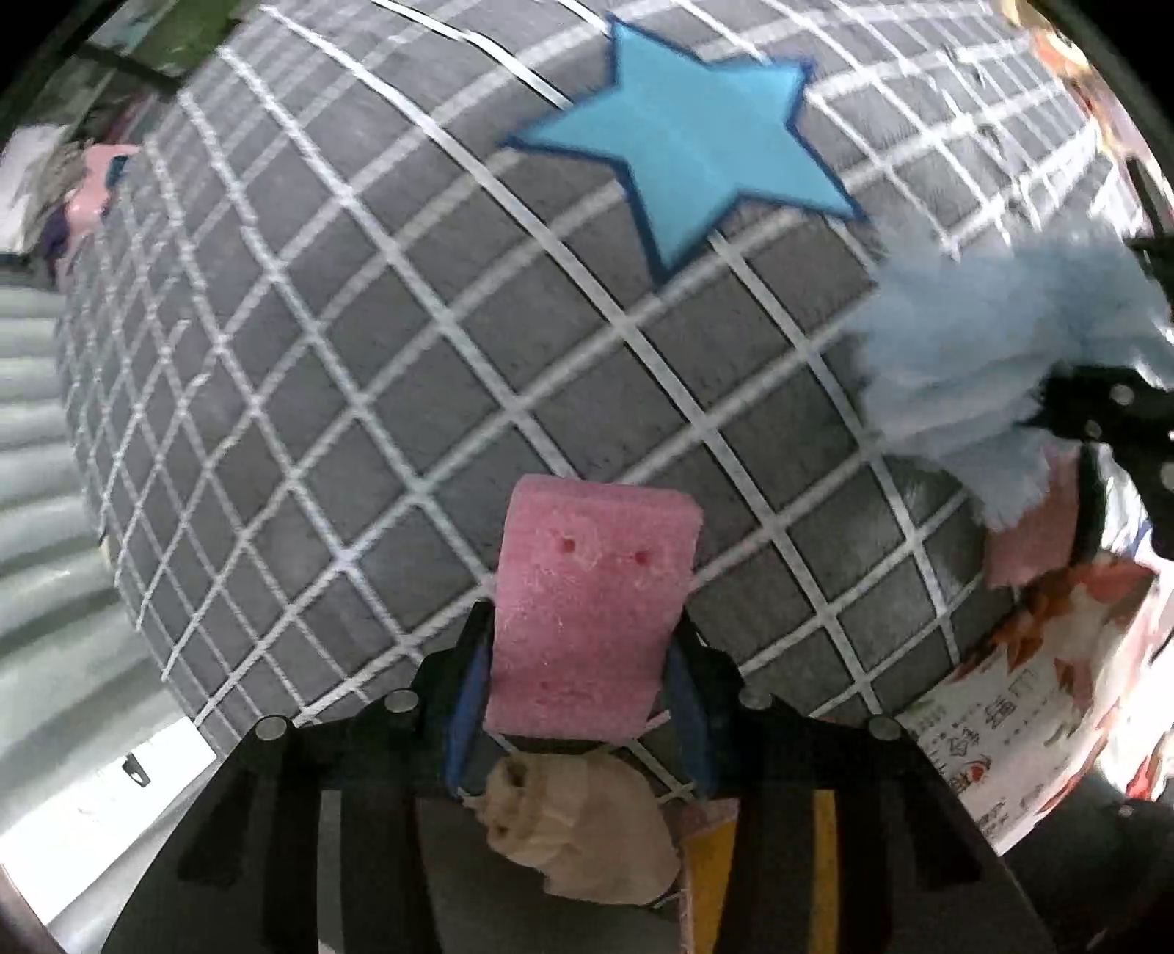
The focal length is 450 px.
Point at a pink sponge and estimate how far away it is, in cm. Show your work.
Pixel: (596, 561)
Edge pixels: (496, 601), (676, 622)
Span in pixels = √((676 − 496)² + (622 − 601)²) = 181 px
True span ≈ 4.0 cm
Depth = focal length × true span / span in pixels = 450 × 4.0 / 181 = 9.9 cm
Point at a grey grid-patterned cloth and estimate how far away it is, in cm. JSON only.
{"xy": [344, 316], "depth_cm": 13.6}
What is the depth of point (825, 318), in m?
0.12
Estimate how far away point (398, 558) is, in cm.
14.6
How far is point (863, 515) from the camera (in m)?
0.12
